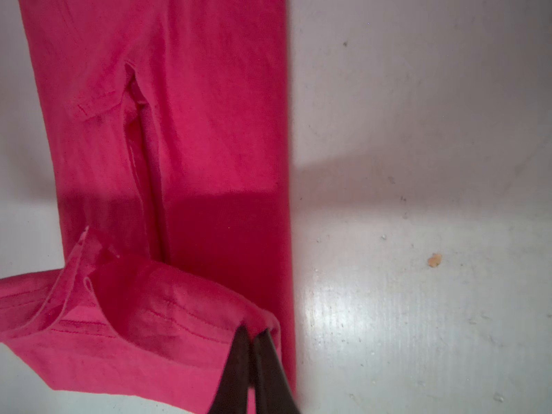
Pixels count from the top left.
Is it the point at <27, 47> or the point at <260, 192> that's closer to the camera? point at <260, 192>
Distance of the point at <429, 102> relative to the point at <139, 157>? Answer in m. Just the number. 0.187
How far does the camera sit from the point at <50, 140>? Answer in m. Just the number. 0.197
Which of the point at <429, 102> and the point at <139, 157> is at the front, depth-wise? point at <429, 102>
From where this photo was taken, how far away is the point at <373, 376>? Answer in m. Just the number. 0.157
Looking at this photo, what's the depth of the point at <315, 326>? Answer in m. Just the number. 0.161
